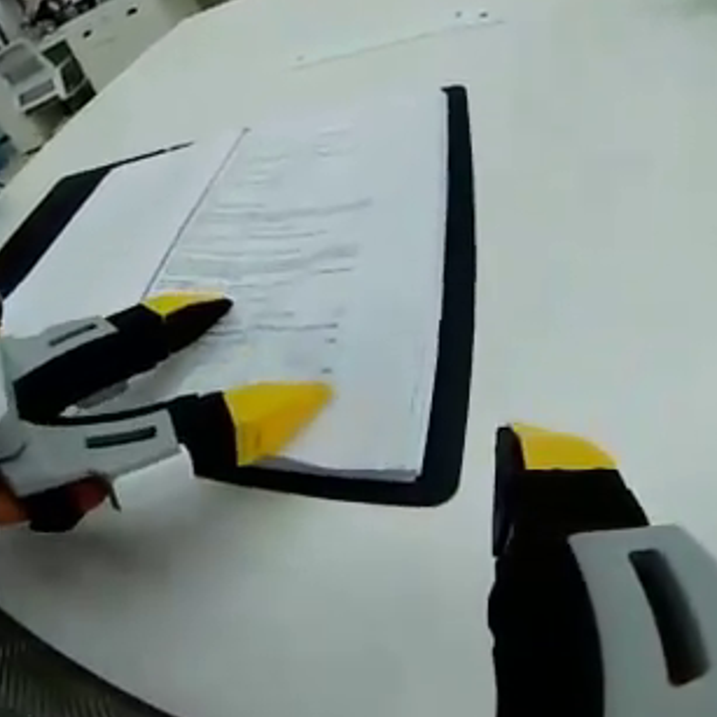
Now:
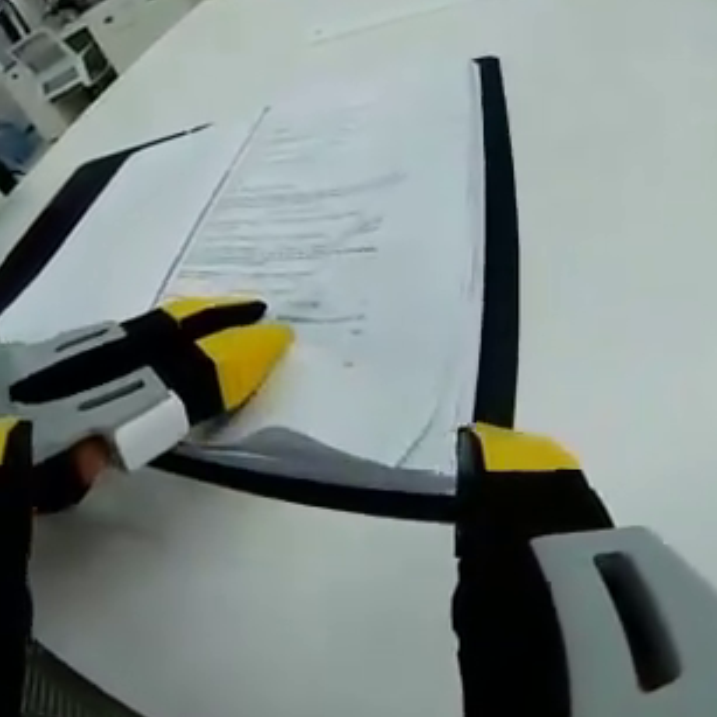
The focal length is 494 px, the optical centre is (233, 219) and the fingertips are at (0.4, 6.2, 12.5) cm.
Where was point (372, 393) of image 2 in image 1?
[346, 395]
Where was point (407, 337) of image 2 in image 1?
[377, 345]
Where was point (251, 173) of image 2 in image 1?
[228, 192]
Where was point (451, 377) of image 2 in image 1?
[416, 381]
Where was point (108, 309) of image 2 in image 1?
[93, 308]
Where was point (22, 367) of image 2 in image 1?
[19, 363]
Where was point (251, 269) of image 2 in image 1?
[229, 281]
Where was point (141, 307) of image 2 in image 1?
[125, 305]
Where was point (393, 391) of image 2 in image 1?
[364, 393]
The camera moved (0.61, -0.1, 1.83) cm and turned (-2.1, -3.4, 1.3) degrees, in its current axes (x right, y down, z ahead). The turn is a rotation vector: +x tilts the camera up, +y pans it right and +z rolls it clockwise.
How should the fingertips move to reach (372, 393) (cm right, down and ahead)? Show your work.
Same point in image 1: (346, 395)
Lens distortion: noticeable, but triangulation still works here
Corrected for the turn = (346, 395) rotated by (2.1, 3.4, -1.3) degrees = (380, 374)
Disparity in y = 374 - 393 = -19 px
Pixels from centre = 374 - 219 = 155 px
Depth = (focal length * move down - pixels from centre * move ahead) / disparity = (494 * (-0.1) - 155 * 1.83) / (-19) = (-49.4 - 283.65) / (-19) = -333.05 / (-19) = 17.5 cm
Right of the camera: about 5.3 cm
Down from the camera: about 6.6 cm
Offset = (right, down, depth) - fingertips = (5.3, 6.6, 17.5) - (0.4, 6.2, 12.5) = (4.9, 0.4, 5.0) cm
Is that point where the fingertips would close? no
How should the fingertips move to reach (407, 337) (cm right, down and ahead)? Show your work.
Same point in image 1: (377, 345)
Lens distortion: small
Corrected for the turn = (377, 345) rotated by (2.1, 3.4, -1.3) degrees = (411, 324)
Disparity in y = 324 - 337 = -13 px
Pixels from centre = 324 - 219 = 105 px
Depth = (focal length * move down - pixels from centre * move ahead) / disparity = (494 * (-0.1) - 105 * 1.83) / (-13) = (-49.4 - 192.15) / (-13) = -241.55 / (-13) = 18.6 cm
Right of the camera: about 6.9 cm
Down from the camera: about 4.7 cm
Offset = (right, down, depth) - fingertips = (6.9, 4.7, 18.6) - (0.4, 6.2, 12.5) = (6.5, -1.5, 6.1) cm
Is that point where the fingertips would close? no
